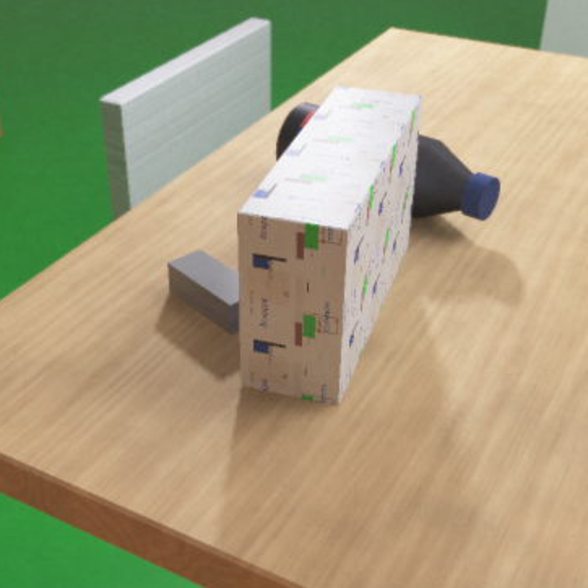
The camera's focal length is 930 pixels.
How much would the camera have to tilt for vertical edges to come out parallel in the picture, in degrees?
33

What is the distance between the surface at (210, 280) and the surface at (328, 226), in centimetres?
13.8

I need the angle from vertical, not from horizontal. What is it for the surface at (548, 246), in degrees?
90

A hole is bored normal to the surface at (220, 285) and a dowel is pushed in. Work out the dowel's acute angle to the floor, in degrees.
89

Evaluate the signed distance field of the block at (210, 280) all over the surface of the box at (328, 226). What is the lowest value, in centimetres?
0.9

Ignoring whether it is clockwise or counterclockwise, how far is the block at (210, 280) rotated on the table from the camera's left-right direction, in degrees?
48

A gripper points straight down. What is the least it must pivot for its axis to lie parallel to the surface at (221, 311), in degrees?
1

